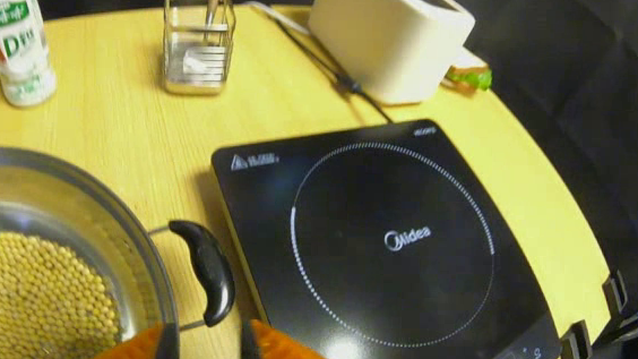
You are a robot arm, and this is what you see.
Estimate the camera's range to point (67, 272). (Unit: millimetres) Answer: approx. 220 millimetres
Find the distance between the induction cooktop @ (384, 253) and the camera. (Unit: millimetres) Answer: approx. 265 millimetres
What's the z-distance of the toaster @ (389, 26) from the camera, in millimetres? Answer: approx. 388 millimetres
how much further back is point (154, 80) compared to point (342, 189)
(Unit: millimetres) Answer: approx. 96 millimetres
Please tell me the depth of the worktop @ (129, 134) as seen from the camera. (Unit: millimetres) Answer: approx. 324 millimetres
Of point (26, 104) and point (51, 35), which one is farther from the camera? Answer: point (51, 35)
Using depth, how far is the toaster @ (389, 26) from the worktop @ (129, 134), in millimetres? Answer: approx. 324 millimetres
